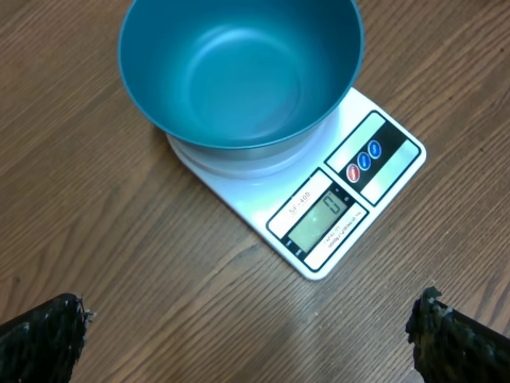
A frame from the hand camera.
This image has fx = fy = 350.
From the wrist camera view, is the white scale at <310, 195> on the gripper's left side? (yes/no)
no
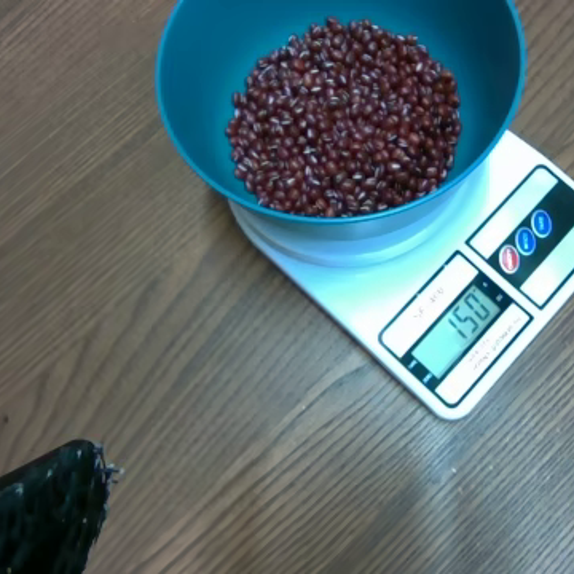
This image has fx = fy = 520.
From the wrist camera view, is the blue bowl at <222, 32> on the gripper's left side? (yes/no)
yes
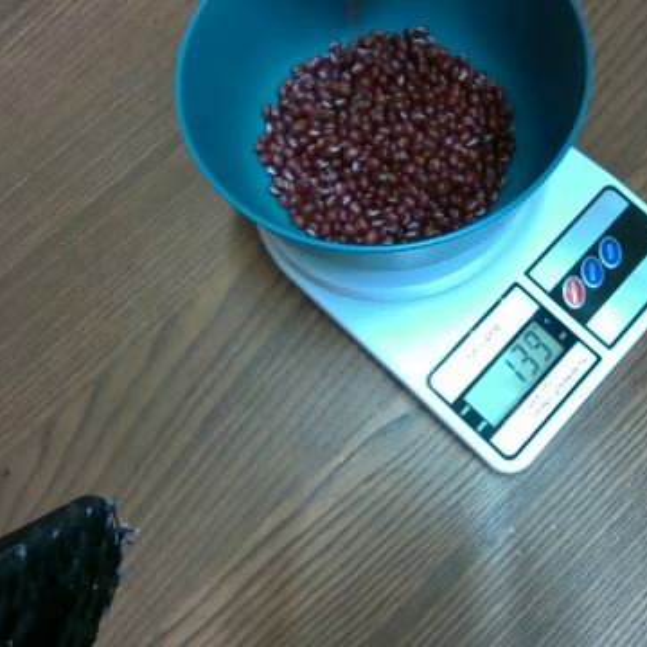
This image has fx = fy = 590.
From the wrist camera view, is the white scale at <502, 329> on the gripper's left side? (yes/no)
no
